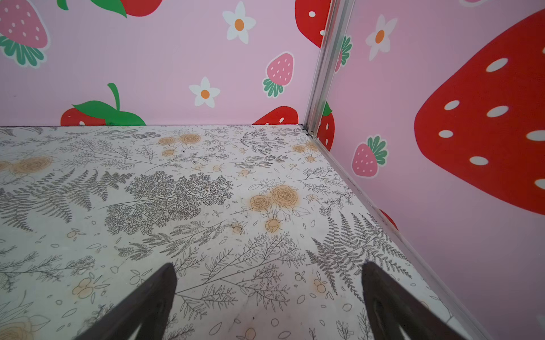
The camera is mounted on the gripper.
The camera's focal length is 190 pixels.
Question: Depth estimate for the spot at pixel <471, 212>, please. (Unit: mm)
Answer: 222

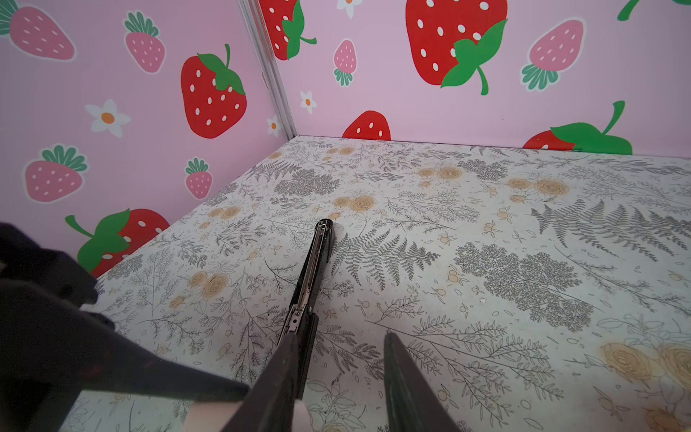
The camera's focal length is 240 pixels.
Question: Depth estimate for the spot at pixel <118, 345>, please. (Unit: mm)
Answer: 76

